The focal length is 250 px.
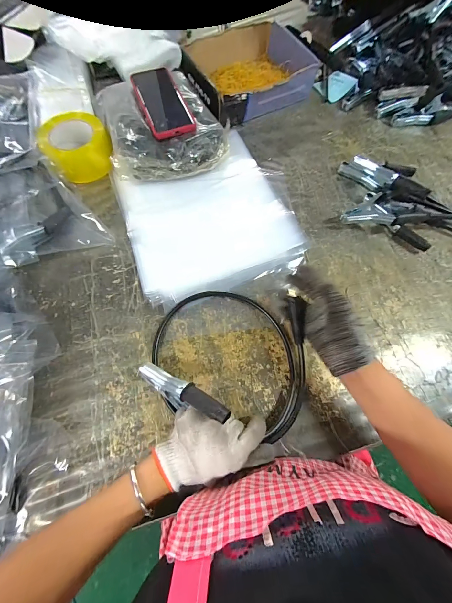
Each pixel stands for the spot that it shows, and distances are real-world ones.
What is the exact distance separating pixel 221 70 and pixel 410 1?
431 millimetres

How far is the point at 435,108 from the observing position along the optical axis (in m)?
0.591

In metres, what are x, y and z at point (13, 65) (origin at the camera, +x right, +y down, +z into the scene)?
(-0.433, -0.482, 0.509)

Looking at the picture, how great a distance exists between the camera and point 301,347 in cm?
36.3

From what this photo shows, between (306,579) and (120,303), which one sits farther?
(120,303)

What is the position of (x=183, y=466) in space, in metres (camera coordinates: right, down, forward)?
(-0.051, 0.200, 0.301)

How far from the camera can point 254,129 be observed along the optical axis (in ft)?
1.758

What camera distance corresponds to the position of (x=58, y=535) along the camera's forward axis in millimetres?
243

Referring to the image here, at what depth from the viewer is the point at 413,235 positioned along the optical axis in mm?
451

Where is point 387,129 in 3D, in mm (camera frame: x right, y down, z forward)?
(368, -390, 566)

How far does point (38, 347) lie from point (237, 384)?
29.6cm

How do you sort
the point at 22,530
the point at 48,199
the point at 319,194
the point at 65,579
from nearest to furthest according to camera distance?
the point at 65,579 < the point at 22,530 < the point at 48,199 < the point at 319,194

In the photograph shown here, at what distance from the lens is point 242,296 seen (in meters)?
0.421

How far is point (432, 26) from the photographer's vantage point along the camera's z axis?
516mm

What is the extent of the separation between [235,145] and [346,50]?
1.362 ft

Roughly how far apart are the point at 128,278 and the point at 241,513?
353 mm

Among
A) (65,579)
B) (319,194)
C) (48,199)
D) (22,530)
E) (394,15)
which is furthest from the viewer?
(394,15)

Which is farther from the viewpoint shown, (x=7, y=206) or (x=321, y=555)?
(x=7, y=206)

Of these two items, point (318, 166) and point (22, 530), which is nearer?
point (22, 530)

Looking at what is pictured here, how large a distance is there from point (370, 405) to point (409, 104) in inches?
26.17

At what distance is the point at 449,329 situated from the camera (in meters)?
0.410

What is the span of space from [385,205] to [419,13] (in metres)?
0.466

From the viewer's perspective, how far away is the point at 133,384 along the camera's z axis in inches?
14.51
